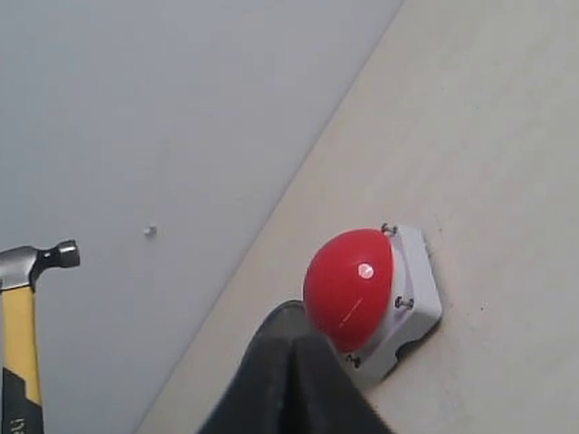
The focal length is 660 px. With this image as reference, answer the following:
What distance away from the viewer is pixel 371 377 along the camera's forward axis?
503 mm

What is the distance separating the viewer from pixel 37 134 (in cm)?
72.1

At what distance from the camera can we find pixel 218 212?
81.2cm

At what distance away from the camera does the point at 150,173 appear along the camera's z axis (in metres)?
0.77

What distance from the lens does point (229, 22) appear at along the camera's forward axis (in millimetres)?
664

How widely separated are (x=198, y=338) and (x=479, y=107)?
56.5 centimetres

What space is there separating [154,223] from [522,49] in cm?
49.3

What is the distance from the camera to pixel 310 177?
2.429 ft

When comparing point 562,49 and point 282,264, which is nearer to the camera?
point 562,49

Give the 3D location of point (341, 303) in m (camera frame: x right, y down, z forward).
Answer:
(0.036, 0.059, 0.457)

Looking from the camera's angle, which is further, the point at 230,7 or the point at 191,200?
the point at 191,200

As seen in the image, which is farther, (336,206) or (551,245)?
(336,206)

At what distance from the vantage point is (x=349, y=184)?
0.64 meters

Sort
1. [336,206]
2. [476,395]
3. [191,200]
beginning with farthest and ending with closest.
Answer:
1. [191,200]
2. [336,206]
3. [476,395]

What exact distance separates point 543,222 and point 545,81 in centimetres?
10.0

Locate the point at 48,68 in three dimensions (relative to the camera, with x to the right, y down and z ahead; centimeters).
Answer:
(-24.5, -15.1, 67.6)

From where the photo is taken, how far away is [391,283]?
17.47 inches

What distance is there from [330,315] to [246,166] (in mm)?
343

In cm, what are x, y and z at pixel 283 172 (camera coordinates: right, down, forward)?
(-0.7, -5.3, 78.4)

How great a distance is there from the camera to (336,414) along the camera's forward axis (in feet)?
0.29

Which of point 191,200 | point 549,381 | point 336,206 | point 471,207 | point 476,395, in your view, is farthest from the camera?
point 191,200

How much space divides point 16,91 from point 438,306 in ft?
1.61

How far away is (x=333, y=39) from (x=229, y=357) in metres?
0.38
